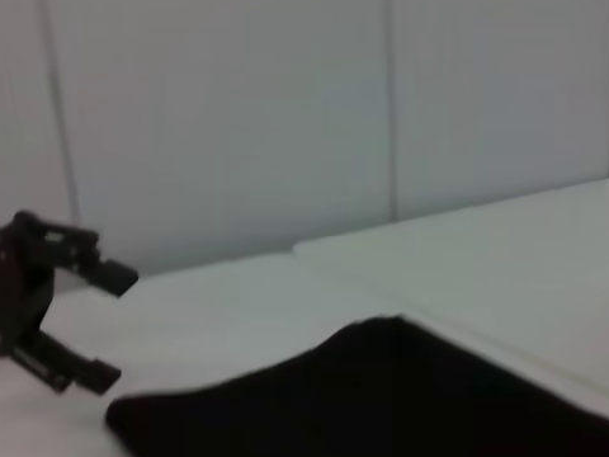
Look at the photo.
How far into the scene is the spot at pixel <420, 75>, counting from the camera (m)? 0.915 m
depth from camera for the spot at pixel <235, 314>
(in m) 0.659 m
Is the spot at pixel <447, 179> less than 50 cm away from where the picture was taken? no
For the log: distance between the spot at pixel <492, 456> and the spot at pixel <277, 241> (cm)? 48.0 cm
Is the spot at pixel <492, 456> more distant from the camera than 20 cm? yes
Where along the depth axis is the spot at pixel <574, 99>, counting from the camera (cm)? 104.5 cm
